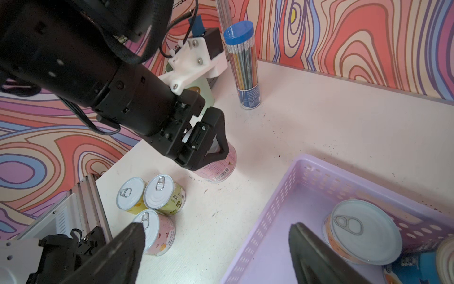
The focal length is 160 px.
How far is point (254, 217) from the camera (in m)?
0.326
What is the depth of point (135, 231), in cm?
8.5
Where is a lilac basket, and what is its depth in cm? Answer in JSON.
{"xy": [316, 184], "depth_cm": 30.8}
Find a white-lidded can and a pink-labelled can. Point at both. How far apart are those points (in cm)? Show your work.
White-lidded can: at (130, 195), depth ≈ 37.3 cm
Pink-labelled can: at (158, 224), depth ≈ 31.2 cm
Gap across the image ≈ 9.6 cm
Depth gap = 37.3 − 31.2 = 6.1 cm
Distance = √(gap across the image² + depth gap²) = √(9.6² + 6.1²) = 11.4 cm
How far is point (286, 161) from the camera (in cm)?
37.3
